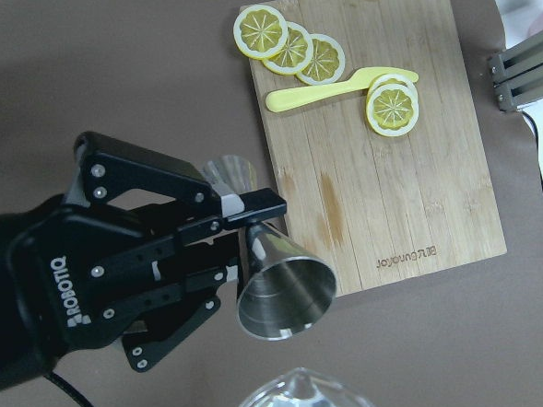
Q: Tell me the distance from the camera to the spot at pixel (473, 275). Measure in centimetres.
A: Roughly 49.8 centimeters.
Q: Tell me the distance from the camera to the spot at pixel (330, 285). Measure in centimetres.
A: Roughly 23.7 centimeters.
Q: Tell me the distance from the camera to the spot at pixel (248, 385). Measure in centimetres.
A: Roughly 46.3 centimeters.
Q: Tell me the distance from the camera to the spot at pixel (480, 210). Measure in centimetres.
A: Roughly 48.2 centimeters.
Q: Tell me the distance from the camera to the spot at pixel (100, 151). Measure in centimetres.
A: Roughly 18.8 centimeters.
